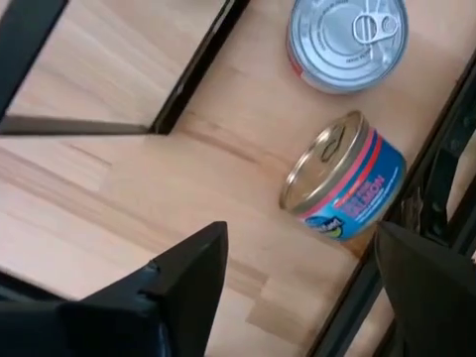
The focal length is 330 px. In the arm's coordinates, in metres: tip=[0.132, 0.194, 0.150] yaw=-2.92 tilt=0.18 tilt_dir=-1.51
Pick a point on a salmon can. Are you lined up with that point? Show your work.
Salmon can: pixel (343, 181)
Where the gripper would land: (284, 166)
Gap right in the image ≈ 0.033 m
Gap up in the image ≈ 0.002 m
Image right, in the arm's axes = (cos(yaw), sin(yaw)) = (cos(-2.92), sin(-2.92)) = (-0.976, -0.220)
Image up, in the arm's axes = (-sin(yaw), cos(yaw)) = (0.220, -0.976)
Move = gap right × image right + gap up × image up = 0.033 × (-0.976, -0.220) + 0.002 × (0.220, -0.976) = (-0.032, -0.009) m
New position = tip + move = (0.132, 0.194) + (-0.032, -0.009) = (0.100, 0.185) m
Length of the move = √((-0.032)² + (-0.009)²) = 0.033 m
Lined up (within 0.02 m)? 0.033 ≥ 0.02, so no
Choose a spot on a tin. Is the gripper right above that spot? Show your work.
Tin: pixel (346, 33)
Where the gripper would land: (284, 166)
Gap right in the image ≈ 0.043 m
Gap up in the image ≈ 0.100 m
Image right, in the arm's axes = (cos(yaw), sin(yaw)) = (cos(-2.92), sin(-2.92)) = (-0.976, -0.220)
Image up, in the arm's axes = (-sin(yaw), cos(yaw)) = (0.220, -0.976)
Move = gap right × image right + gap up × image up = 0.043 × (-0.976, -0.220) + 0.100 × (0.220, -0.976) = (-0.020, -0.107) m
New position = tip + move = (0.132, 0.194) + (-0.020, -0.107) = (0.112, 0.087) m
Length of the move = √((-0.020)² + (-0.107)²) = 0.109 m
Lined up (within 0.02 m)? 0.109 ≥ 0.02, so no
